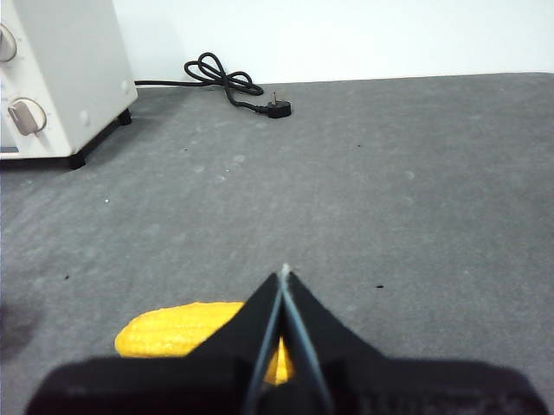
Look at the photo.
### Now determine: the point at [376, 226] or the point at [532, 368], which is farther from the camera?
point at [376, 226]

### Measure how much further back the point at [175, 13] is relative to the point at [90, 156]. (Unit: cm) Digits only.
17.2

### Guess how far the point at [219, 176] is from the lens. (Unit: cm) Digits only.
44.4

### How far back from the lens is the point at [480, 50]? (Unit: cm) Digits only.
67.3

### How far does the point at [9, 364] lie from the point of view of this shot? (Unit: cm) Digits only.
24.9

